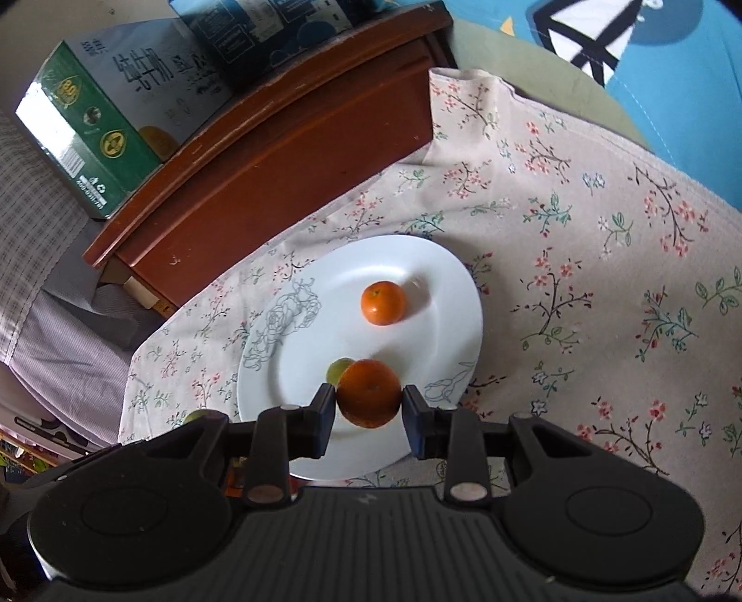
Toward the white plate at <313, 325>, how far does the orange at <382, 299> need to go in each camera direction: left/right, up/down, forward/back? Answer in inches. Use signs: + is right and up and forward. -2.2, -0.8, +2.1
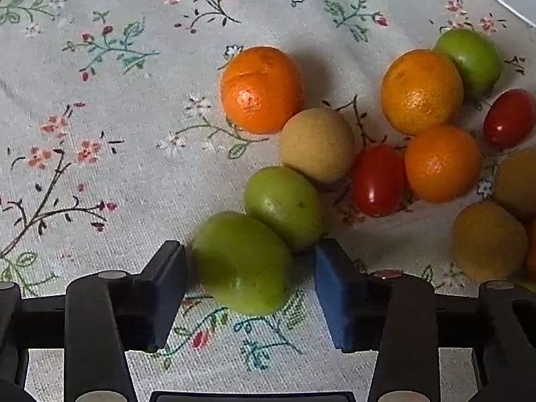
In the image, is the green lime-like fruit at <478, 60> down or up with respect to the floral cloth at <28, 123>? up
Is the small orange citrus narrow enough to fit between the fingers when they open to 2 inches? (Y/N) Y
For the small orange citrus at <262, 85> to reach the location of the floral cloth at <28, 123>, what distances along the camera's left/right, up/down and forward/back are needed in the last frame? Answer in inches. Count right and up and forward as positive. -3.8, -0.5, +0.4
